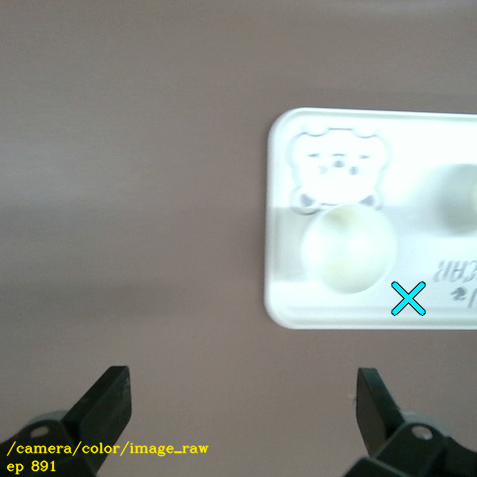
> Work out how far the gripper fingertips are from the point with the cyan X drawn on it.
Something like 29.4 centimeters.
